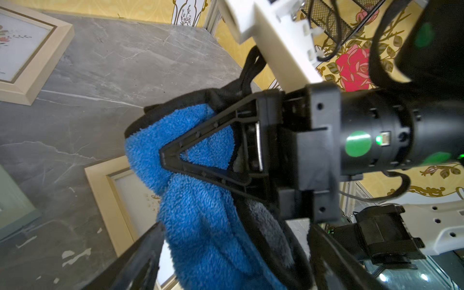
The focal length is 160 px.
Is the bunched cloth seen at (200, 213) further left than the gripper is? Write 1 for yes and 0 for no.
1

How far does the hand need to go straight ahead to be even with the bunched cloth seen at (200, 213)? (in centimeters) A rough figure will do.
1 centimeter forward.

